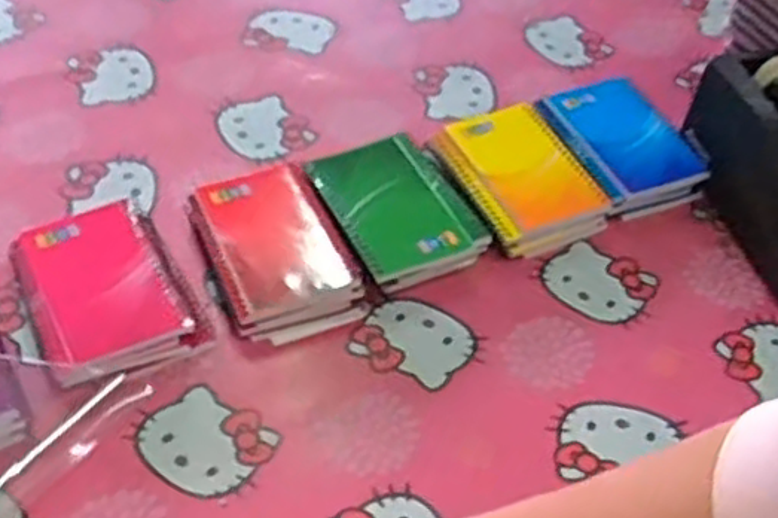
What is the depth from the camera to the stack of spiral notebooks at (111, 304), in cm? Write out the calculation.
Edge pixels: (33, 328), (186, 279)
True size across the line of sight: about 11.3 cm
Size in the image = sqrt((186 - 33)^2 + (328 - 279)^2) = 161 px
Focal length: about 920 px
Distance from the camera = focal length * true size / size in the image = 920 * 11.3 / 161 = 64.6 cm
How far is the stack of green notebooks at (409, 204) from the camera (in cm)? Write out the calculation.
Edge pixels: (360, 146), (443, 275)
True size across the line of sight: about 11.9 cm
Size in the image = sqrt((443 - 360)^2 + (275 - 146)^2) = 153 px
Distance from the camera = focal length * true size / size in the image = 920 * 11.9 / 153 = 71.6 cm
